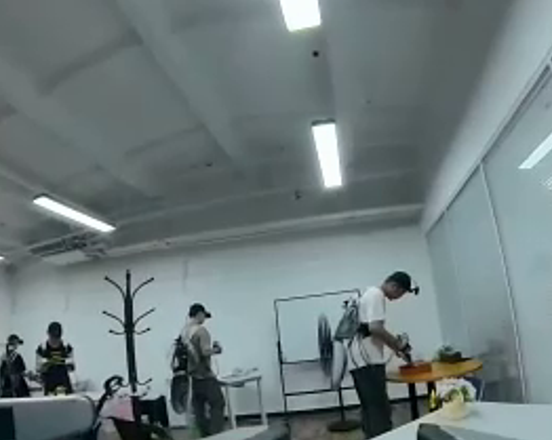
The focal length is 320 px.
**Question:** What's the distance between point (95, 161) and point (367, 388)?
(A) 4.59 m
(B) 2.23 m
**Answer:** A

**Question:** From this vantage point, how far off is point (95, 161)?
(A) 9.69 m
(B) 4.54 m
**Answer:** B

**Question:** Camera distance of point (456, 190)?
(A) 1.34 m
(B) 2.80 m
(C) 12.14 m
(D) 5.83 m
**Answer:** B

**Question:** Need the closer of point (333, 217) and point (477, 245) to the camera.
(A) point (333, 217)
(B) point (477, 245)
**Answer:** B

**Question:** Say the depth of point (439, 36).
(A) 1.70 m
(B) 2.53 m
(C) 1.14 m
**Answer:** B

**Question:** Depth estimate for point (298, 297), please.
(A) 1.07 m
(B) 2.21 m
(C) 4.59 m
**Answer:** C

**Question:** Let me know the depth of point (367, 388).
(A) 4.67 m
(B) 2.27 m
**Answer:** B

